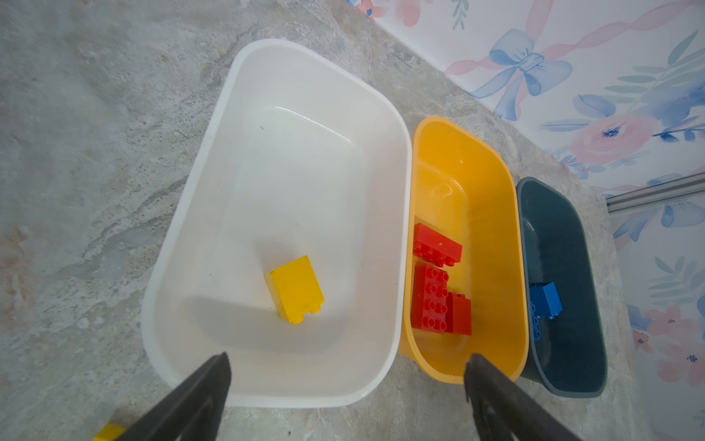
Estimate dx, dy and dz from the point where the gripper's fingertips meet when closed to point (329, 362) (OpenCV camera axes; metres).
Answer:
(-0.014, 0.056, 0.113)

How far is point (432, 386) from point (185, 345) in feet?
0.80

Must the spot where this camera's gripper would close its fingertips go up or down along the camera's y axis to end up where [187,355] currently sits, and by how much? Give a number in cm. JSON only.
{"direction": "down", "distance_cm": 2.1}

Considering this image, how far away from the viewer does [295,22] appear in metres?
0.29

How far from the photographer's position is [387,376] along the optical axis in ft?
0.81

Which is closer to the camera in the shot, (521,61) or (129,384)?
(129,384)

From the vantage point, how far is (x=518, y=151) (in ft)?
1.53

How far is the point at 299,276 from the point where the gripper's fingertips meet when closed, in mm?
108

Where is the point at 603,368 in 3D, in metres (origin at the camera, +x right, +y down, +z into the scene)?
(0.324, 0.167, 0.310)

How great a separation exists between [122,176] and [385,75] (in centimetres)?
31.9

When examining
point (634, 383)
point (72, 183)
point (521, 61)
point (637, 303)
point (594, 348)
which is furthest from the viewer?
point (637, 303)

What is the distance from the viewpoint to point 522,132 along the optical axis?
52.2 cm

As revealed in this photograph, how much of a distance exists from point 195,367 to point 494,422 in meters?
0.15

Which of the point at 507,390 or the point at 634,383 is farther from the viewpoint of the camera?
the point at 634,383

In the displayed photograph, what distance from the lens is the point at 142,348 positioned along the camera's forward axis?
17.0 cm

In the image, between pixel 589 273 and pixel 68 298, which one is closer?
pixel 68 298

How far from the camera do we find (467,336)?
295mm

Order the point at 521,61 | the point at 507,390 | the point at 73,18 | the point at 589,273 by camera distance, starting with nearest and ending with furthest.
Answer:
the point at 507,390 < the point at 73,18 < the point at 589,273 < the point at 521,61

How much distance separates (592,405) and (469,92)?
53.5cm

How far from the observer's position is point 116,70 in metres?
0.20

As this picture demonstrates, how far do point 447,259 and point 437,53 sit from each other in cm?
33.6

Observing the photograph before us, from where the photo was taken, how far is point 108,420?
0.15 meters

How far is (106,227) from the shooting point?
175mm

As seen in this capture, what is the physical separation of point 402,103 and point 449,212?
158 millimetres

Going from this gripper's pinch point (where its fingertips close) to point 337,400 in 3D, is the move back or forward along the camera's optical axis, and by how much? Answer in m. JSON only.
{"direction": "forward", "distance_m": 0.062}

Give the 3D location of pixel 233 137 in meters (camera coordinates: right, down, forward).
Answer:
(-0.099, -0.072, 0.215)

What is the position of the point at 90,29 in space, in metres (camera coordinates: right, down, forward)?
(-0.206, -0.148, 0.199)
